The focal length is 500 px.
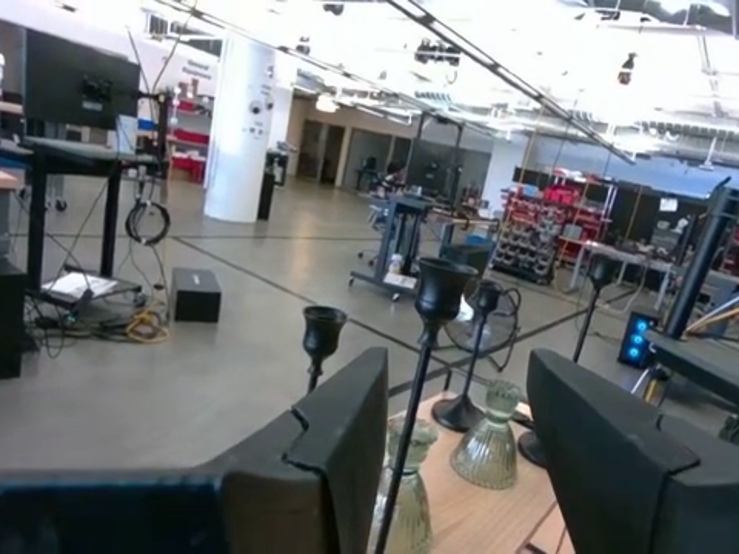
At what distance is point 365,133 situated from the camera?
488.1 centimetres

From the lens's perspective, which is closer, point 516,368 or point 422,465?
point 422,465

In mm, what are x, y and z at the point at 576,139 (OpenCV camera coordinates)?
(1936, -1288, 4497)

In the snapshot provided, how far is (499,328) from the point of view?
3.341 metres

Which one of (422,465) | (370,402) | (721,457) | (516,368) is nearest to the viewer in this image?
(721,457)

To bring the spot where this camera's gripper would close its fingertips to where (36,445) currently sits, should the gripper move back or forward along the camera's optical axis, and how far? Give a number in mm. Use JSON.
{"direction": "forward", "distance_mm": 1652}

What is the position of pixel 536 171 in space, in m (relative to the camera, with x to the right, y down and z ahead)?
(1.604, -1.011, 4.657)

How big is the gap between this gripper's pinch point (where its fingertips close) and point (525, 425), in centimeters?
42.8

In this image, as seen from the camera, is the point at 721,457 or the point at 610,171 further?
the point at 610,171

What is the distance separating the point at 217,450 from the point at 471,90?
387.6cm

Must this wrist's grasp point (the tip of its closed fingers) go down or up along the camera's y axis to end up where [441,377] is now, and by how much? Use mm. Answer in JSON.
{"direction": "down", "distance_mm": 500}

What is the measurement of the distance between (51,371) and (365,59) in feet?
12.056

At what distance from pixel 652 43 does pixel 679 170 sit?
1.172m

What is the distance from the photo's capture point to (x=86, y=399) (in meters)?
2.025

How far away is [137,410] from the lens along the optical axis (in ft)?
6.576

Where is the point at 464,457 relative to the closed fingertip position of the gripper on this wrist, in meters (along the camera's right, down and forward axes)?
(0.061, 0.135, 0.311)

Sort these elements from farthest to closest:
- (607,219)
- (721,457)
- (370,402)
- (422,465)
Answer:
(607,219) > (422,465) > (370,402) > (721,457)

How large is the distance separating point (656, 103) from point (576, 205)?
47.44 inches

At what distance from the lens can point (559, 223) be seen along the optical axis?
429.2cm

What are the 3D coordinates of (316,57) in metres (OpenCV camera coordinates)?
(-0.473, -2.003, 4.620)

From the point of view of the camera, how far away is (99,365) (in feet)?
7.423

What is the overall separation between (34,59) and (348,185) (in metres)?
2.930

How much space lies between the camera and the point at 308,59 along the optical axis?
181.40 inches

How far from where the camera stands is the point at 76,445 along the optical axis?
5.849 feet

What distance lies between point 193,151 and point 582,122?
366.7 centimetres

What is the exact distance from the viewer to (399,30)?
4.529 m

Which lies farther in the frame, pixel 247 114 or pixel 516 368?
pixel 247 114
